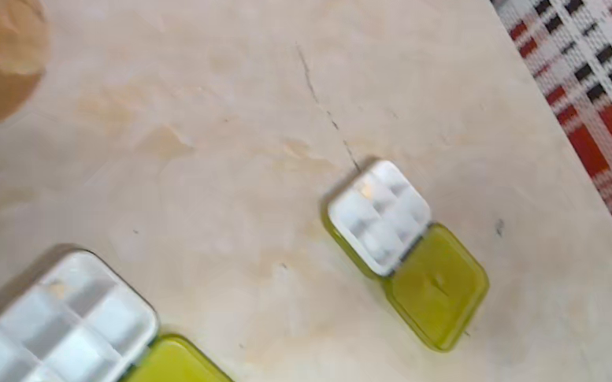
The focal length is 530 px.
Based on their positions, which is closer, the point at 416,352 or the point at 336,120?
the point at 416,352

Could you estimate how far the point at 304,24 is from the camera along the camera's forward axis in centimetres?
52.5

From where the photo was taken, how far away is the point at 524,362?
45.5cm

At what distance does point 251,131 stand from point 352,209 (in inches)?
3.91

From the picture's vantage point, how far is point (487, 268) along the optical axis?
48.5cm

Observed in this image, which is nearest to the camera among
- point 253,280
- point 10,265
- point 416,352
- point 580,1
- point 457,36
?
point 10,265

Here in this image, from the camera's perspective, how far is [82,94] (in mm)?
369

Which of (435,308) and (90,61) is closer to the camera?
(90,61)

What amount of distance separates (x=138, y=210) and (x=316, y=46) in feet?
0.83

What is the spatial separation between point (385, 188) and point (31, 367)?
286mm

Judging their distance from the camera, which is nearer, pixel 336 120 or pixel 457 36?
pixel 336 120

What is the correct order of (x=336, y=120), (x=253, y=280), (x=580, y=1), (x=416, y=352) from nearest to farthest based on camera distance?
(x=253, y=280) < (x=416, y=352) < (x=336, y=120) < (x=580, y=1)

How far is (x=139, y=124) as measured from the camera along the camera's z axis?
0.38m

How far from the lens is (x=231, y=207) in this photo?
1.262 feet

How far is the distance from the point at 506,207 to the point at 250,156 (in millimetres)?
281

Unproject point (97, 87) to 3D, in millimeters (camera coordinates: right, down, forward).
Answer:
(-151, -70, 378)

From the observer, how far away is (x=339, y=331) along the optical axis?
38.0cm

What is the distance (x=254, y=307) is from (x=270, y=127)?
0.487ft

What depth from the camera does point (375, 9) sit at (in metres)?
0.60

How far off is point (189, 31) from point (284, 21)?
0.348 ft

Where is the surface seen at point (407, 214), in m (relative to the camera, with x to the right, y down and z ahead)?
(0.083, 0.018, 0.442)

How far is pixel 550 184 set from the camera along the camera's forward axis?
60.0cm

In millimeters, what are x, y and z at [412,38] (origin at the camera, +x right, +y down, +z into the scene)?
(119, -162, 607)
